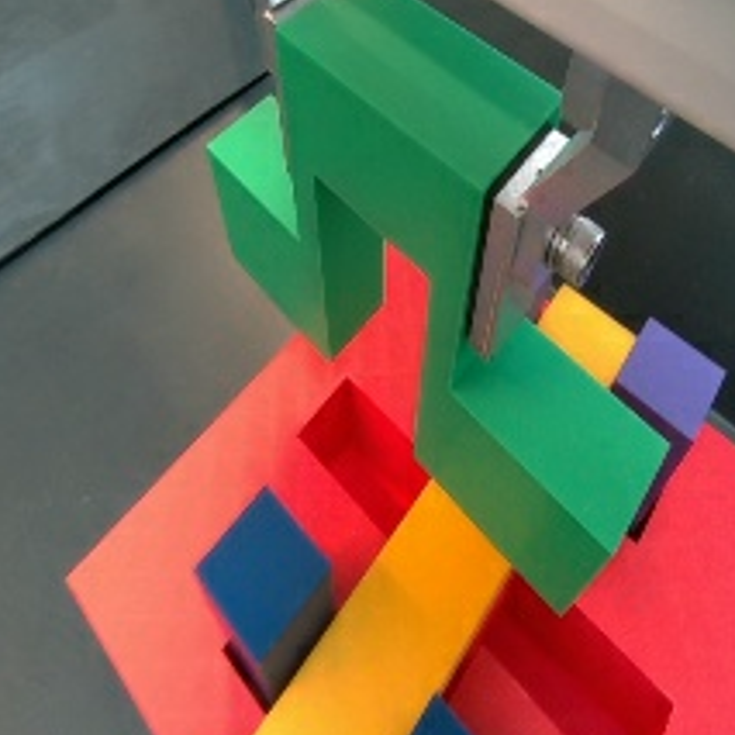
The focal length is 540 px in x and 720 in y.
What distance separates the spot at x=557, y=481 from the camera?

Around 0.14 metres

Depth estimate for the spot at x=98, y=557, please.

Around 0.22 metres

With the spot at x=612, y=439 as zero, what's the depth of the spot at x=336, y=560?

Around 0.08 metres

Depth-wise, which is further back, the spot at x=277, y=319 or the spot at x=698, y=502?

The spot at x=277, y=319

Where along the depth axis is the spot at x=281, y=208, counting from the camera?

Around 0.18 metres

